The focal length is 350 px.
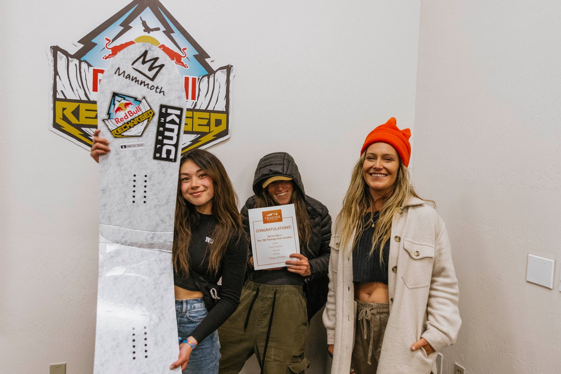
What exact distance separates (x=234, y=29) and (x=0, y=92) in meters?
1.16

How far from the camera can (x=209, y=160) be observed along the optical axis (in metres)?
1.19

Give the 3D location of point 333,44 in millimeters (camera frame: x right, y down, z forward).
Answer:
(302, -815, 2016)

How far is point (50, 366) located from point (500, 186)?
2.30 m

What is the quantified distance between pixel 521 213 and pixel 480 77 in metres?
0.66

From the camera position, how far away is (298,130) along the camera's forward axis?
6.57 feet

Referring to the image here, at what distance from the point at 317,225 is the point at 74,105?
4.31 feet

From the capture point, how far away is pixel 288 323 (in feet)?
5.25

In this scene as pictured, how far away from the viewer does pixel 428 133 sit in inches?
79.5

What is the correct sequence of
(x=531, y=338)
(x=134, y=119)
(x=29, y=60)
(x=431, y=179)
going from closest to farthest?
(x=134, y=119), (x=531, y=338), (x=29, y=60), (x=431, y=179)

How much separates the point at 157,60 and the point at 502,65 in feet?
4.65

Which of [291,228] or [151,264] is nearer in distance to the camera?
[151,264]

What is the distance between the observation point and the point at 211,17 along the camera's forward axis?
6.07ft

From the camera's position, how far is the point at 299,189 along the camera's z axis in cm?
177

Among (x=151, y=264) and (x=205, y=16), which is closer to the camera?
(x=151, y=264)

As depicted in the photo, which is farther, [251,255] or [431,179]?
[431,179]

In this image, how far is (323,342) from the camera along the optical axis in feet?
6.81

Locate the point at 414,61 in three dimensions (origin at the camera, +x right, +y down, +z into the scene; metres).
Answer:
(0.81, -0.76, 2.12)

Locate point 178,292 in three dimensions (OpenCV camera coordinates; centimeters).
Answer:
(-34, 35, 119)

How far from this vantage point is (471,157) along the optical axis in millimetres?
1688

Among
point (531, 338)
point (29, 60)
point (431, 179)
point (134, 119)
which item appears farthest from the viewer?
point (431, 179)

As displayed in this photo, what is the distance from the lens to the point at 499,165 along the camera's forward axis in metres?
1.53

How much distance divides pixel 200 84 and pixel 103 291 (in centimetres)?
116
